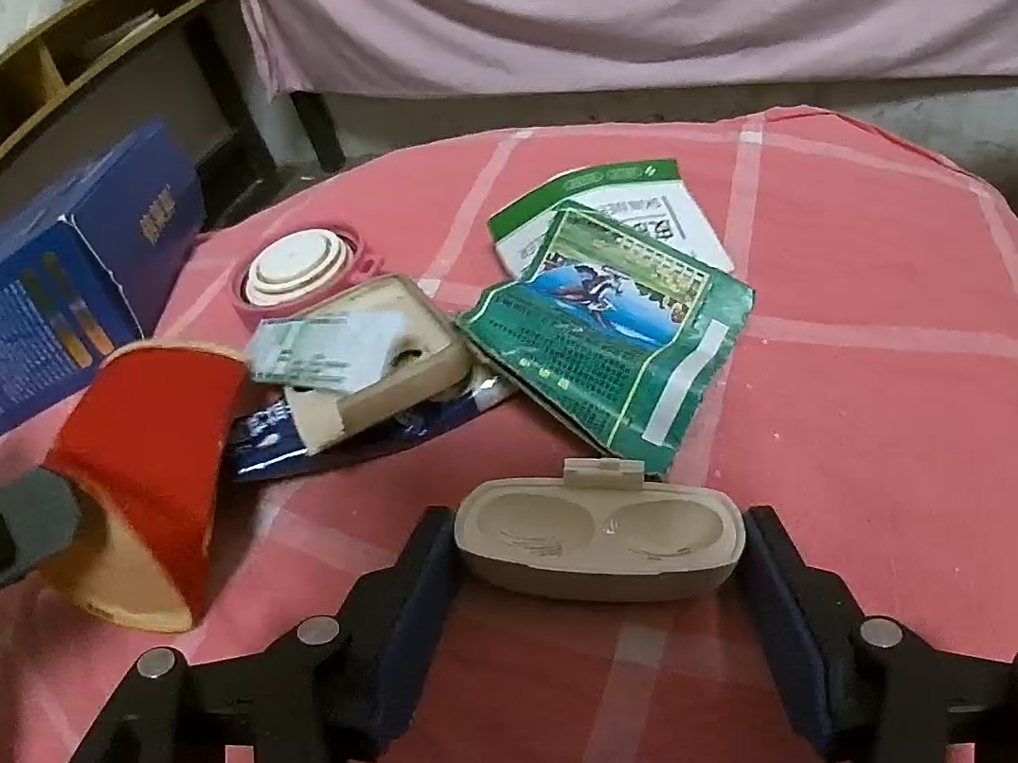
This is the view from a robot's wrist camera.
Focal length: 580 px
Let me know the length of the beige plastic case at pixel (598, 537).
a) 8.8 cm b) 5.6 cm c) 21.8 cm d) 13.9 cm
b
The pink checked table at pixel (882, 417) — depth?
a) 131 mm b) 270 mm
a
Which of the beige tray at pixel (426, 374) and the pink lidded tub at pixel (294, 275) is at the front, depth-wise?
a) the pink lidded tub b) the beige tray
b
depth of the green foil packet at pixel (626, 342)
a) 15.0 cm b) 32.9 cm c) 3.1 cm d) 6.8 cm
a
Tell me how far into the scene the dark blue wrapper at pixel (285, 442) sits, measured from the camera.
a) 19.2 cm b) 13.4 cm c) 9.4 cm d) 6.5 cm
b
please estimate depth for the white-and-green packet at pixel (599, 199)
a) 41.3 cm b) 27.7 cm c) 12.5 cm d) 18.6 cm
d
